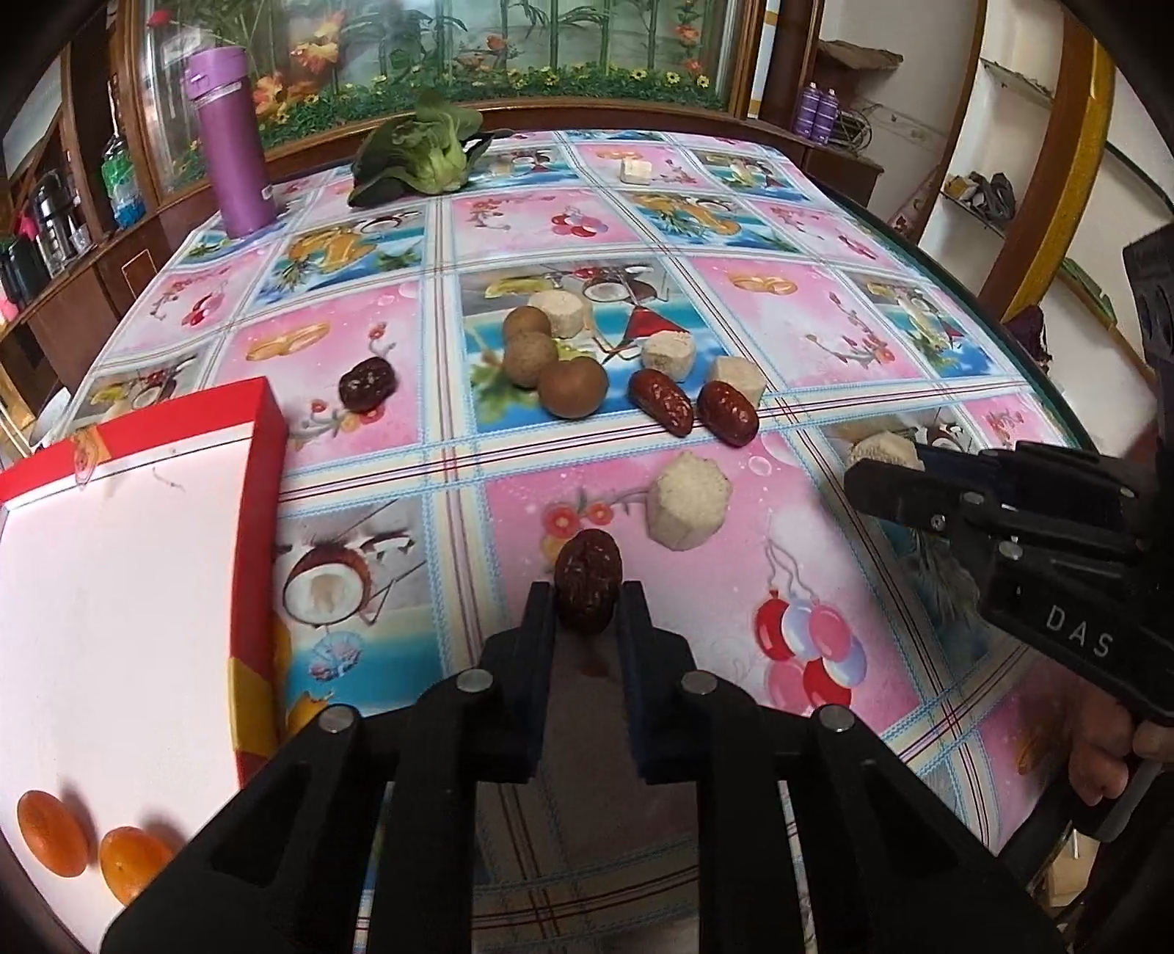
Looking through the camera, the chunk is about 12.7cm away.
Of the dark red date at pixel (588,580) and the lone date at pixel (367,384), the camera is farther from the lone date.
From the lens, the red tray is about 13.1cm away.
From the image, the width of the dark red date at pixel (588,580) is estimated at 1.9cm.
The small pale block and the leafy green vegetable differ in depth, and the closer of them is the leafy green vegetable.
